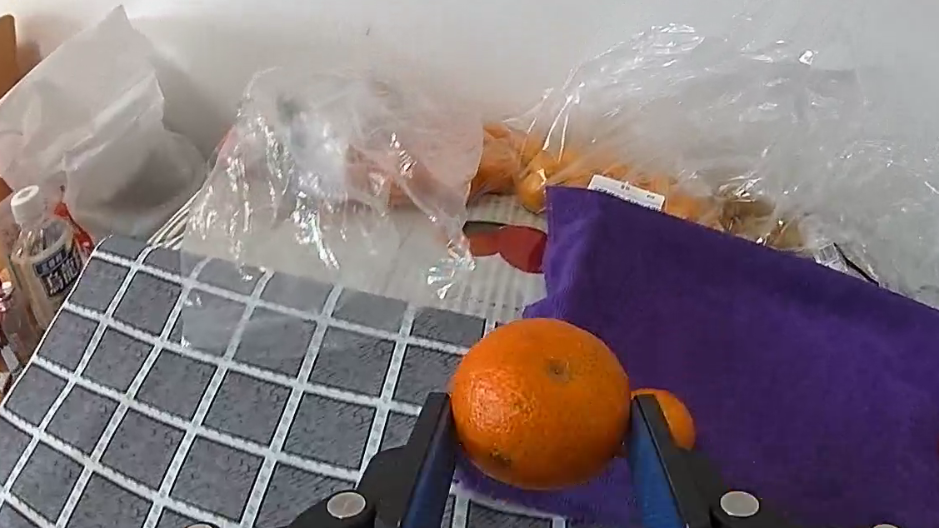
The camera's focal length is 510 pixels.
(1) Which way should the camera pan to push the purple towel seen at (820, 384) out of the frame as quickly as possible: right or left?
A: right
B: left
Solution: B
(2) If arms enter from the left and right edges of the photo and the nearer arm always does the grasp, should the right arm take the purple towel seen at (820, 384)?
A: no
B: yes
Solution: B
